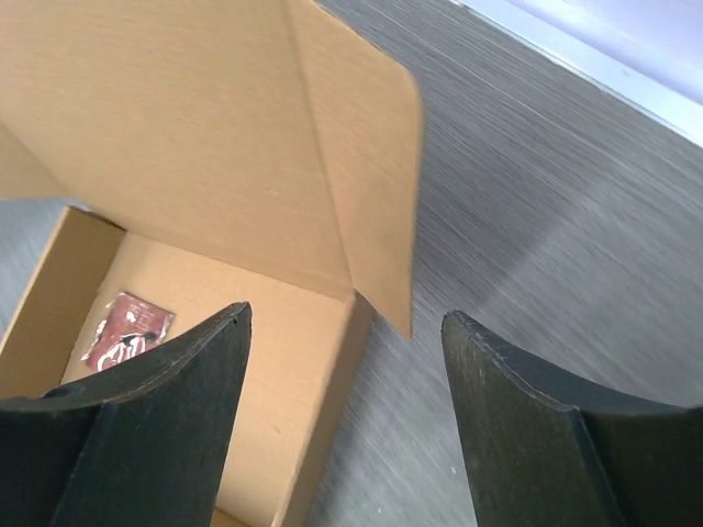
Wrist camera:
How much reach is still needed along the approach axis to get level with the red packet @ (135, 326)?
123 mm.
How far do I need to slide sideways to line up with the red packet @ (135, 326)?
196 mm to the left.
